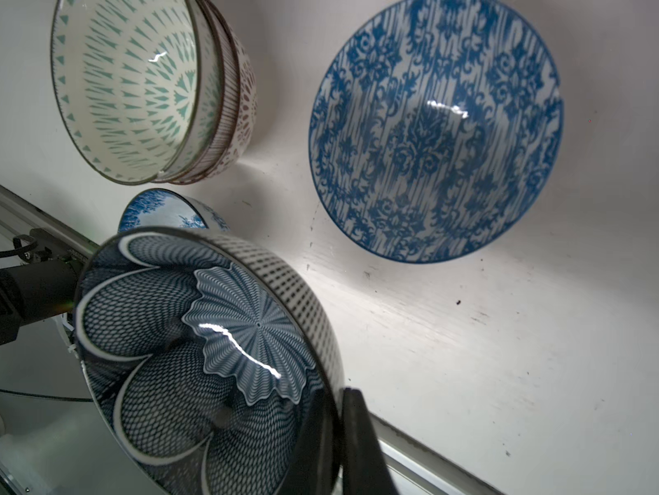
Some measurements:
At what distance from the camera does the spot at pixel (252, 308) appear? Roughly is fine.
around 13 cm
At what distance from the camera does the spot at pixel (295, 196) appear? Roughly is fine.
around 23 cm
At what distance from the camera does the spot at pixel (90, 305) appear? Roughly is fine.
around 11 cm
